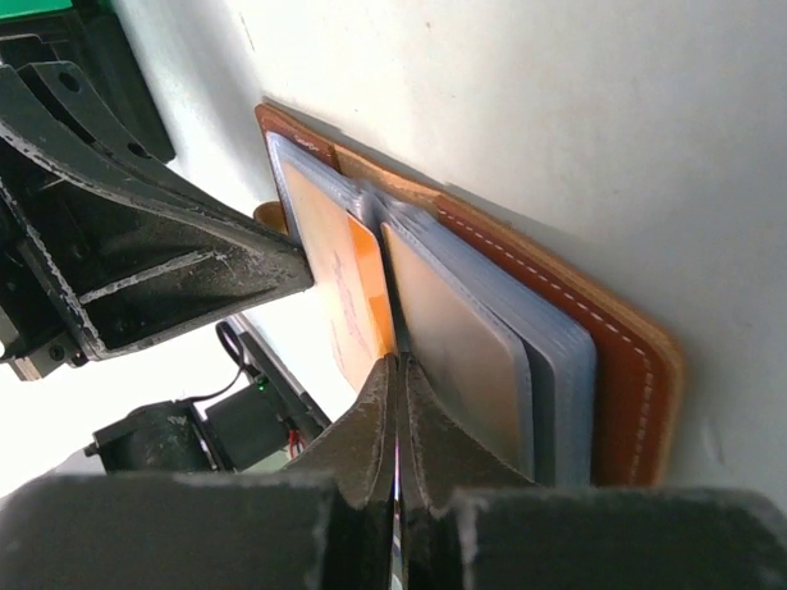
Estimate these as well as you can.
**how far to the brown cover @ (641, 365) from the fingertips**
approximately 7.9 cm

